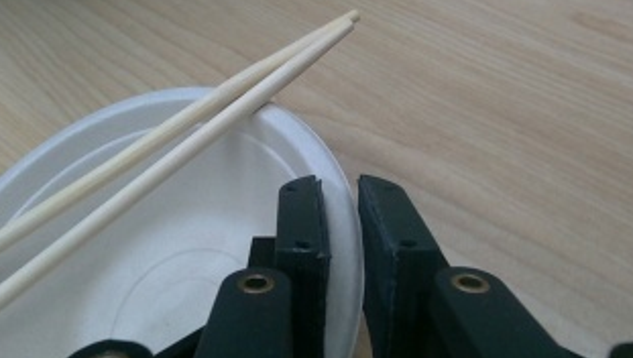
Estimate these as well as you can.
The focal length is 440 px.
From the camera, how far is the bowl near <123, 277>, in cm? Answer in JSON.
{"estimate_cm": 15.3}
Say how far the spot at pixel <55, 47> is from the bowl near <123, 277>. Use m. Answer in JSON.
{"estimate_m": 0.182}
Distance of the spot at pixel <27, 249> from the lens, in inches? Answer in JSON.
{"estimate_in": 5.4}
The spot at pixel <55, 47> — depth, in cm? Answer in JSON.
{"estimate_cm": 26.2}
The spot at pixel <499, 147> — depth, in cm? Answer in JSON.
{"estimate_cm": 16.6}
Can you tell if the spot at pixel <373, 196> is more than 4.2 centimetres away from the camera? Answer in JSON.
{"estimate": true}
